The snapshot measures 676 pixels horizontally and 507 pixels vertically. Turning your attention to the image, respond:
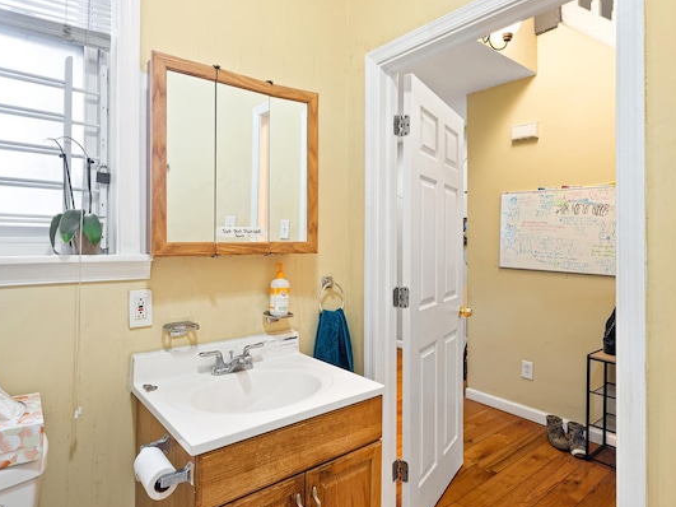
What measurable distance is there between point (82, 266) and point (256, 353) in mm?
667

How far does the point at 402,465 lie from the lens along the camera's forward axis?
176cm

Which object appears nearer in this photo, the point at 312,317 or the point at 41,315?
the point at 41,315

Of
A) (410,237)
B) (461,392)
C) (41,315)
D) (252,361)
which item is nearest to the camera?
(41,315)

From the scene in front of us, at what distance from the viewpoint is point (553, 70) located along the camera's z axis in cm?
284

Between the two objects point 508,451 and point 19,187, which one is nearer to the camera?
point 19,187

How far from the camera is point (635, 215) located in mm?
1081

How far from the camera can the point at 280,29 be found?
1622 mm

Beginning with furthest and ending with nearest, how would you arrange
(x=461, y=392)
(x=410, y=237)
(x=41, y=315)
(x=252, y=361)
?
(x=461, y=392)
(x=410, y=237)
(x=252, y=361)
(x=41, y=315)

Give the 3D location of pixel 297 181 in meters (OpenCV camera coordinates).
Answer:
(-0.17, -0.29, 1.62)

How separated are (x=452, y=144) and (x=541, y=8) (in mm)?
900

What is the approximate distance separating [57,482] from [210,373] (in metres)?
0.52

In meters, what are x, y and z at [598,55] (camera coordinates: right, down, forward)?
(1.61, -1.23, 2.63)

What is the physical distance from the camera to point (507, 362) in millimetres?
3123

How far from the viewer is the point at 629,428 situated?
3.56 ft

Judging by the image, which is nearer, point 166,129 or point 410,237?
point 166,129

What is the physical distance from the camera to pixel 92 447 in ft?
3.89

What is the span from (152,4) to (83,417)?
132 cm

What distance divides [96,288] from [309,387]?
0.76 meters

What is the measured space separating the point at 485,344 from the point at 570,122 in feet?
5.53

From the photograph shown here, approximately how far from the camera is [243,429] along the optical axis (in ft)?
3.19

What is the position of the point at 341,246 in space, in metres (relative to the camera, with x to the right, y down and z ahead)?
(0.01, -0.03, 1.84)

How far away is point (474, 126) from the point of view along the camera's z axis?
326cm
